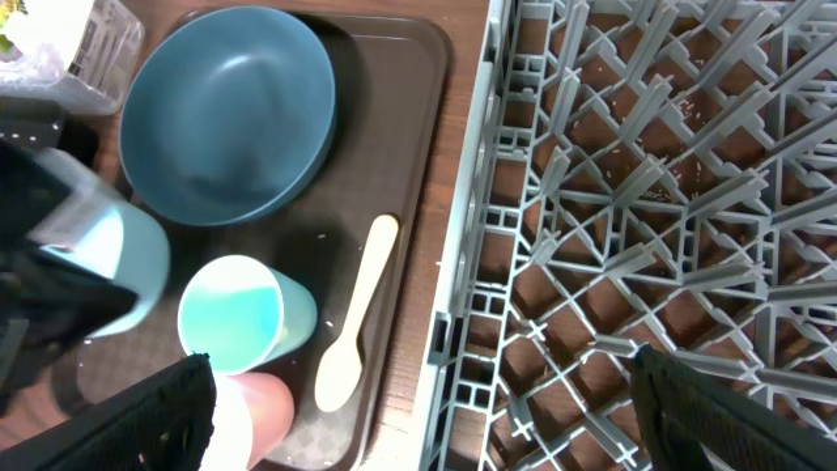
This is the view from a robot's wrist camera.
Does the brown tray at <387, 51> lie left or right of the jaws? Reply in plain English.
Looks like left.
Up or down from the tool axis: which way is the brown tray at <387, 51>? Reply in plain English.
In the gripper's own frame, pointing straight at the brown tray at <387, 51> requires the gripper to move up.
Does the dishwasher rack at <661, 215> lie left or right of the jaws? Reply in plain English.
Looks like right.
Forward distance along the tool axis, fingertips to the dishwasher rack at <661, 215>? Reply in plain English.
About 221 mm along the axis.
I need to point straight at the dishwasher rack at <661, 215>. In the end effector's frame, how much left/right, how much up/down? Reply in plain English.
You'd move 182 mm to the right and 47 mm down.
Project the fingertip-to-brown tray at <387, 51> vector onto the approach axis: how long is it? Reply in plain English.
About 359 mm.
